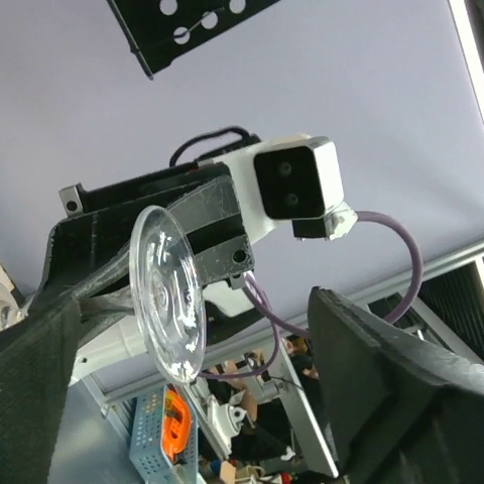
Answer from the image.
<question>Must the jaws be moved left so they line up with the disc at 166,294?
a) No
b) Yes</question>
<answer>b</answer>
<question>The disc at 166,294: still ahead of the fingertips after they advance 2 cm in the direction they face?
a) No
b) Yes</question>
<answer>a</answer>
